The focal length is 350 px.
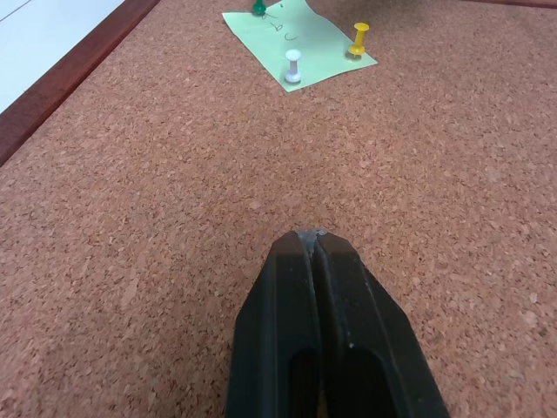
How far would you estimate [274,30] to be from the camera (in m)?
0.181

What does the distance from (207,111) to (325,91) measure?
52 mm

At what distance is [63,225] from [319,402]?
0.313 feet

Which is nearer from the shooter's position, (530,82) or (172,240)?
(172,240)

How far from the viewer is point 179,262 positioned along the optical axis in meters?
0.102

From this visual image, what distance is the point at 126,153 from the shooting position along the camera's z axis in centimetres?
12.8

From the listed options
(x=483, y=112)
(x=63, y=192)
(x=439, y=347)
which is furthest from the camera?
(x=483, y=112)

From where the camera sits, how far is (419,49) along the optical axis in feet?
0.558

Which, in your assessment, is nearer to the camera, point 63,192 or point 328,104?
point 63,192

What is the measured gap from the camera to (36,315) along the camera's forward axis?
93mm

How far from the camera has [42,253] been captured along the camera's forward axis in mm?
104

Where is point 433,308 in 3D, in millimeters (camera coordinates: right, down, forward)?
(43, 27, 94)

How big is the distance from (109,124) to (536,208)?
16.0 cm

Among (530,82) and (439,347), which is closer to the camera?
(439,347)

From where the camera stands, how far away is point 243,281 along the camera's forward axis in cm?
9.9

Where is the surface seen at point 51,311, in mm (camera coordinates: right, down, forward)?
(-63, 28, 93)

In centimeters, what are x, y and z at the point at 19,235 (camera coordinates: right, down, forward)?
(-8.2, 0.8, 10.7)

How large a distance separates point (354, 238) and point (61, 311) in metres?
0.087

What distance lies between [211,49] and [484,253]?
0.151 metres

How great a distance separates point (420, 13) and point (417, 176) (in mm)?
126

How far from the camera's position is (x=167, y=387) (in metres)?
0.083

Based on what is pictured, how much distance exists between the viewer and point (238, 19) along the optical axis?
18.8cm

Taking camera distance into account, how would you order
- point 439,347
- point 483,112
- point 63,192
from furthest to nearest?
point 483,112, point 63,192, point 439,347
